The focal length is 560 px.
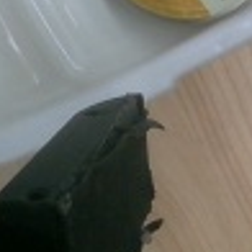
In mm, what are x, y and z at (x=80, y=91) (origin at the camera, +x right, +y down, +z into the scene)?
(-17, -15, 249)

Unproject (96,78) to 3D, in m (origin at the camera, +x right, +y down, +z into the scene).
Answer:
(-0.011, -0.020, 0.248)

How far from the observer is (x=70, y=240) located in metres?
0.07

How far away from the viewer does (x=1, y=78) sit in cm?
25.3

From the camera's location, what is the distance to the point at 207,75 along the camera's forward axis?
24.6cm

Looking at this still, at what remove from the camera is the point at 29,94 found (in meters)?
0.25

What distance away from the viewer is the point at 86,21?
0.25 metres

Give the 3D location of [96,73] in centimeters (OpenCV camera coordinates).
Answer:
(-1.1, -2.2, 24.8)

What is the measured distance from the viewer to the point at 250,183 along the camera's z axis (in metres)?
0.25

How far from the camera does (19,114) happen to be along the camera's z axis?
255 mm

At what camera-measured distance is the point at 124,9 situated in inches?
9.60

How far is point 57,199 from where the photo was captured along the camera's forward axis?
0.230ft
